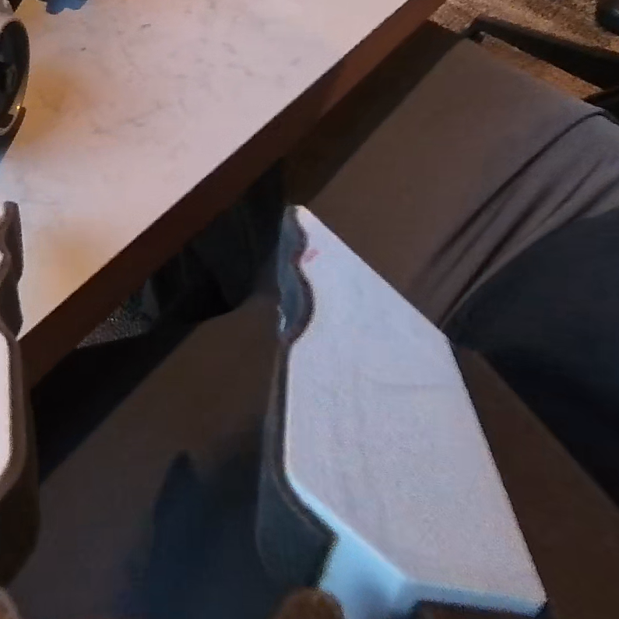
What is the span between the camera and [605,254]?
0.228 metres

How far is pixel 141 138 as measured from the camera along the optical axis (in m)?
0.175

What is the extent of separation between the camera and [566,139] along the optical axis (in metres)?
0.372

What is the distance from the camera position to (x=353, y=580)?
71 mm

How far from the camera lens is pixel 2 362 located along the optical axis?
80mm

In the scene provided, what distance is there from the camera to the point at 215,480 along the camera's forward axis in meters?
0.203

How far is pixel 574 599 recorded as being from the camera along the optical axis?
2.81 inches

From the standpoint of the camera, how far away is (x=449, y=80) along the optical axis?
37.2 centimetres

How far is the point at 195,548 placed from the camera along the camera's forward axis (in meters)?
0.191
